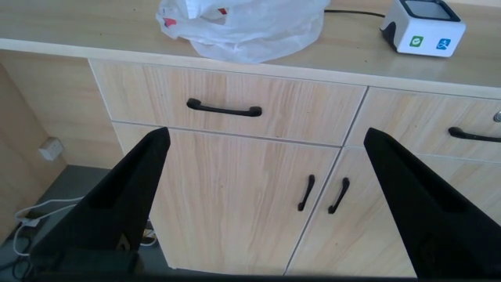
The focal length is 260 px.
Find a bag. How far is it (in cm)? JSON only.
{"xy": [243, 27], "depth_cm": 35.6}
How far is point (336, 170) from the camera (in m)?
0.547
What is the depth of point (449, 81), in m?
0.400
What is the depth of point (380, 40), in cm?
49.6
